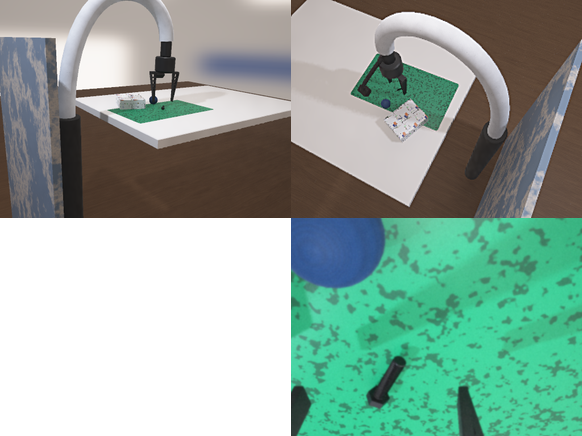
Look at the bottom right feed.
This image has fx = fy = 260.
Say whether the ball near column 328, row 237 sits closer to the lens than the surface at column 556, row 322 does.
yes
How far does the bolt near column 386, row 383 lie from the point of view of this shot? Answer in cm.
It's 14.9 centimetres away.
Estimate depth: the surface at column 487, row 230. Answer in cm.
Approximately 10.9 centimetres.
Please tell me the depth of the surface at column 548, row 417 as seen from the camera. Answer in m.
Maybe 0.181 metres.
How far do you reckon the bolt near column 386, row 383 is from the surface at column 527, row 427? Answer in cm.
~11.1 centimetres
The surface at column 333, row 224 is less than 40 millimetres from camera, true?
no
